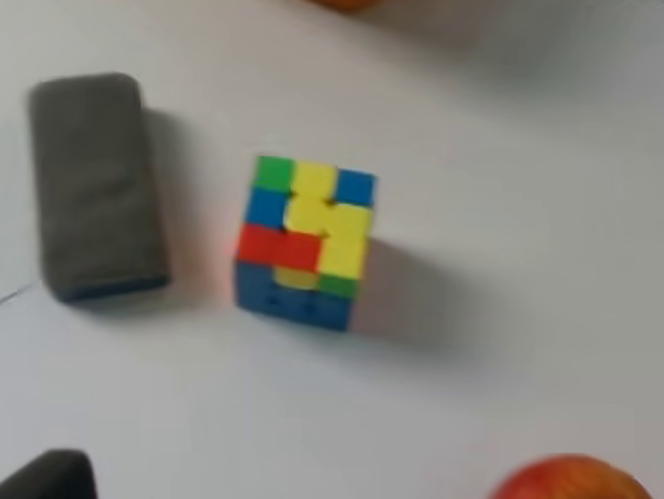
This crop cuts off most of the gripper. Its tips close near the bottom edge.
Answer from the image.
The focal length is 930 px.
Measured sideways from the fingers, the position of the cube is 58 millimeters to the left.
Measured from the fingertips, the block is 359 millimeters away.
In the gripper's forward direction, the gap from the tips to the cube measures 270 millimeters.
